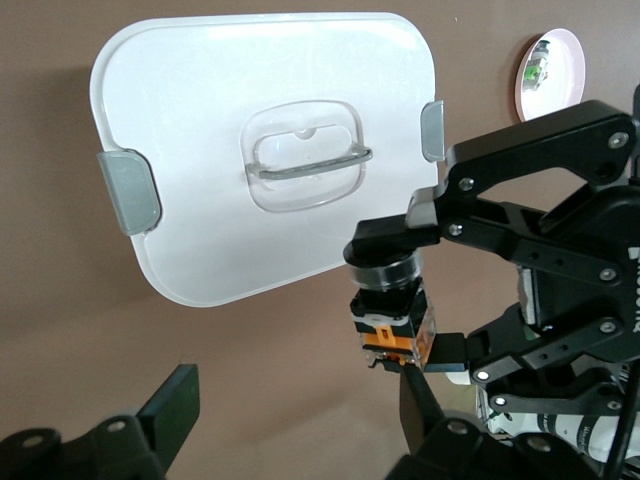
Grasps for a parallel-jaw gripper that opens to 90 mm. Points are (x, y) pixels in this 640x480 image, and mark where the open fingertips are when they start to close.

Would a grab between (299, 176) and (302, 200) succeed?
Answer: No

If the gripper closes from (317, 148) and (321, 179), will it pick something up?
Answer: Yes

